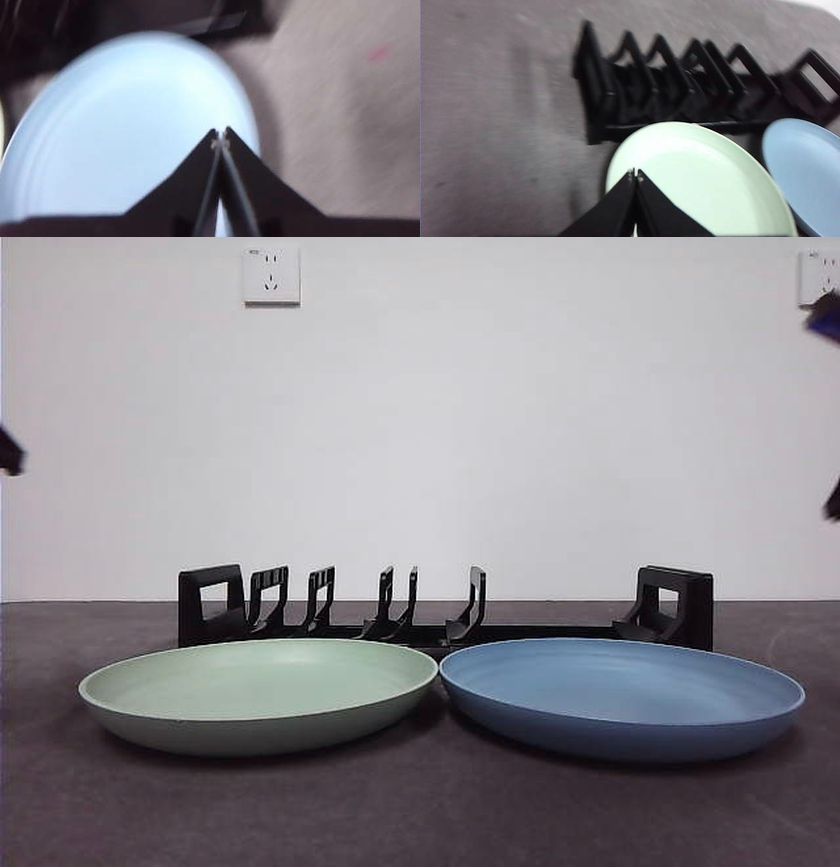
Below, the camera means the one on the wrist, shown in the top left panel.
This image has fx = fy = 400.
L/R offset to the blue plate @ (122,125): 77 millimetres to the left
the blue plate @ (122,125) observed depth: 309 millimetres
